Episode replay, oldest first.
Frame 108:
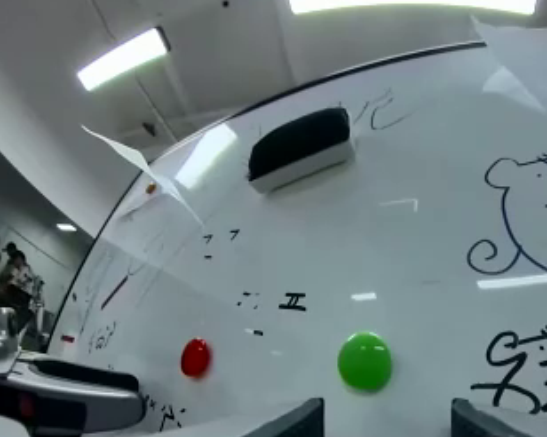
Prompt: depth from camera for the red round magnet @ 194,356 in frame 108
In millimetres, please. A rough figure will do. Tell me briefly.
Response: Maybe 201 millimetres.

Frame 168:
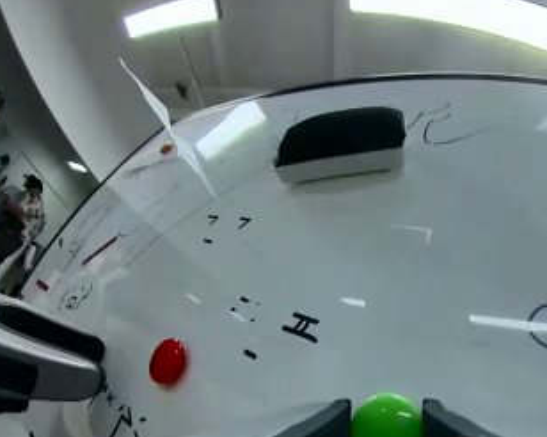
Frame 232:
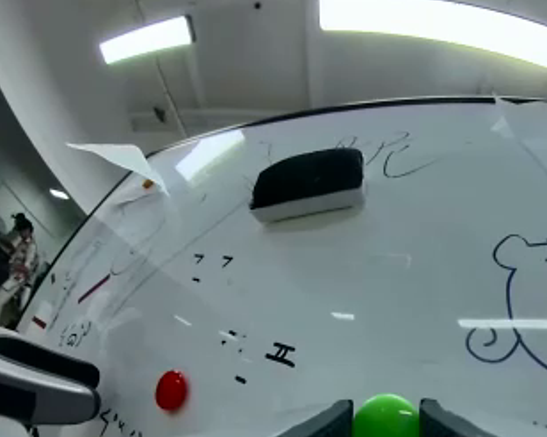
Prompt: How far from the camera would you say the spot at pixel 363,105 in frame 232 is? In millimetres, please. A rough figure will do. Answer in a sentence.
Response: The depth is 423 millimetres.

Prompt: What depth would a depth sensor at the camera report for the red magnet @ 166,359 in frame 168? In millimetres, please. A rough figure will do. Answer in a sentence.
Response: It's about 165 millimetres away.

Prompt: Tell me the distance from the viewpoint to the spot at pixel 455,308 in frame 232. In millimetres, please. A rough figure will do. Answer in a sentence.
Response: It's roughly 126 millimetres from the lens.

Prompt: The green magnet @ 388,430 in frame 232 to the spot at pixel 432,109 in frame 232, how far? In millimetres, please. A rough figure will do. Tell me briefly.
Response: Somewhere around 391 millimetres.

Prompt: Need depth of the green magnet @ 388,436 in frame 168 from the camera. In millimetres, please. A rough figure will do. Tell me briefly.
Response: Roughly 83 millimetres from the viewpoint.

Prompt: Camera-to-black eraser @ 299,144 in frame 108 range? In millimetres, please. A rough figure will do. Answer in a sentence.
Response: Its depth is about 258 millimetres.

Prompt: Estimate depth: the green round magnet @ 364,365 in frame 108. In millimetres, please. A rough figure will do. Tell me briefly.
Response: About 116 millimetres.

